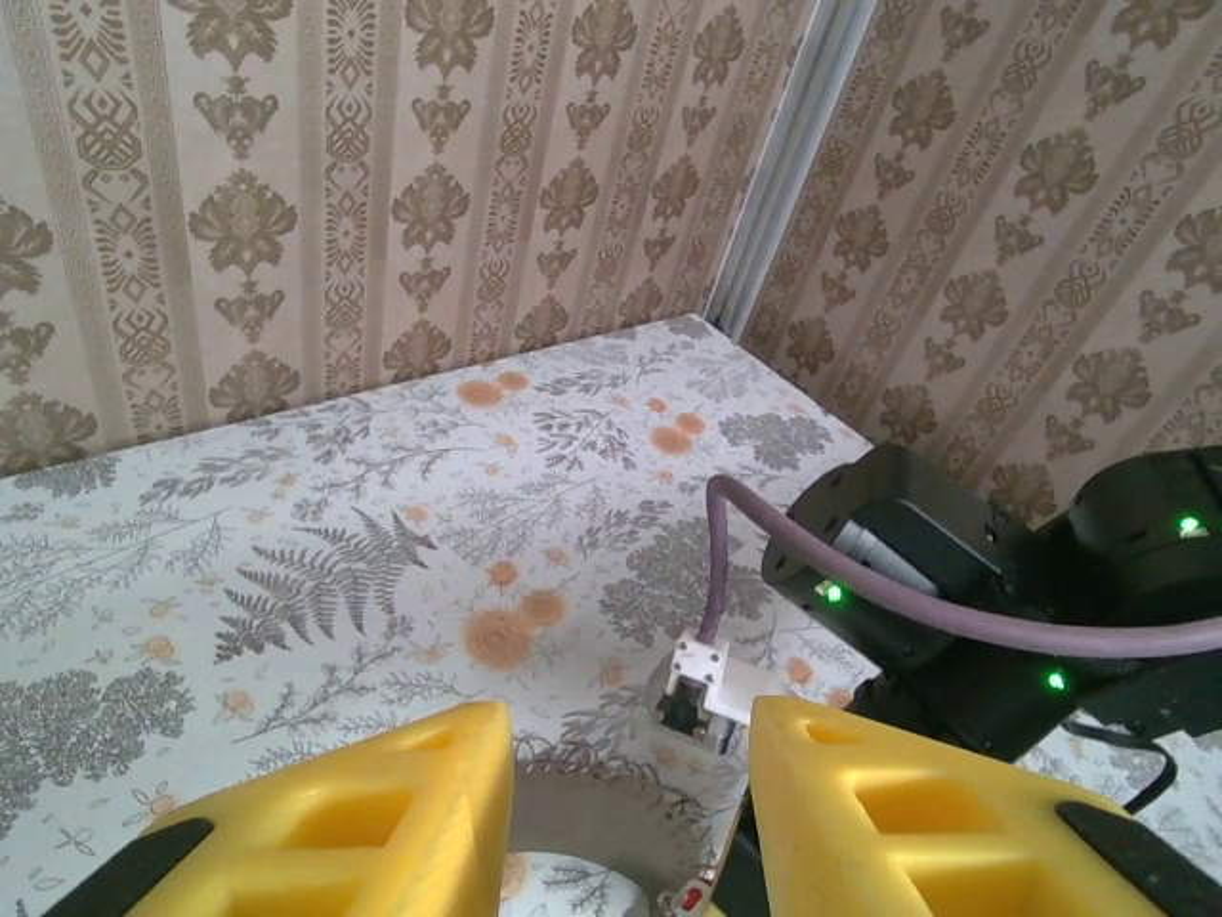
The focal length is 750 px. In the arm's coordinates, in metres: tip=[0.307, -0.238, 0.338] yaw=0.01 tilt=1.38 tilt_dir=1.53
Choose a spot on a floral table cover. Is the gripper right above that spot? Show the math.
Floral table cover: at (239, 600)
Going straight down, the gripper lands: below the picture
Offset right in the picture ≈ -0.169 m
Offset up in the picture ≈ 0.261 m
Picture right, in the arm's axes = (cos(yaw), sin(yaw)) = (cos(0.01), sin(0.01)) = (1.000, 0.010)
Picture up, in the arm's axes = (-sin(yaw), cos(yaw)) = (-0.010, 1.000)
Move = offset right * picture right + offset up * picture up = -0.169 * (1.000, 0.010) + 0.261 * (-0.010, 1.000) = (-0.172, 0.259) m
Target = tip + move = (0.307, -0.238) + (-0.172, 0.259) = (0.135, 0.021) m
Length of the move = sqrt((-0.172)^2 + 0.259^2) = 0.311 m
Lined up (within 0.02 m)? 0.311 >= 0.02, so no
